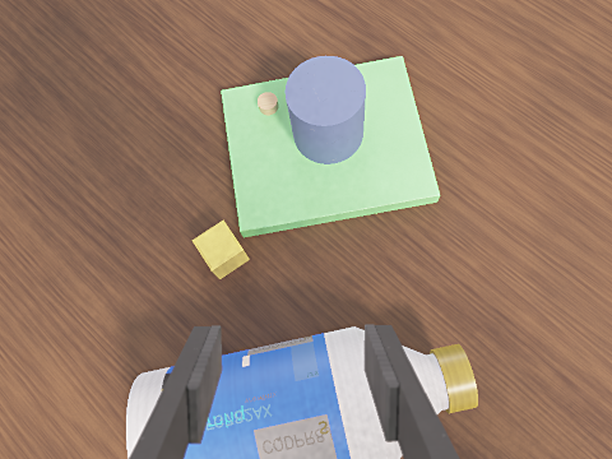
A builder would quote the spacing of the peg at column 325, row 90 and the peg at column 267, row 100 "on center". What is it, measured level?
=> about 42mm
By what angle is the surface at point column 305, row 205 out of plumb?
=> about 90°
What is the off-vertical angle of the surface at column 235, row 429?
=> about 86°
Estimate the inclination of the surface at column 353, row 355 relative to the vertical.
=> about 58°
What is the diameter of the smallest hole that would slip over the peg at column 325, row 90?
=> about 43mm
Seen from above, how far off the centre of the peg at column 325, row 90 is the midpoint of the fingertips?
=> about 147mm
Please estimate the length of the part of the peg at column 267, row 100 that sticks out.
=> about 7mm
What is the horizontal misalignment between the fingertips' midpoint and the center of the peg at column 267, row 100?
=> about 170mm
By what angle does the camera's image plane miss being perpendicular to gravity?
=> about 19°
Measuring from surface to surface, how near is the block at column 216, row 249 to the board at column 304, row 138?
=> about 4mm
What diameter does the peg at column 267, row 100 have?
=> about 12mm
